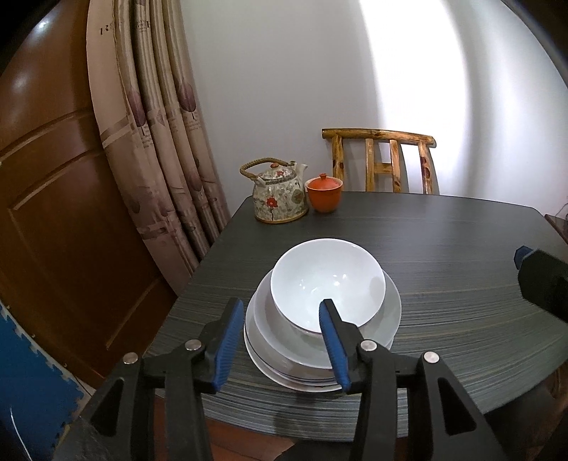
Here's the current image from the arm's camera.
<question>I'm about to grab the orange cup. How wide is it? No need to be exact.</question>
<answer>0.08 m</answer>
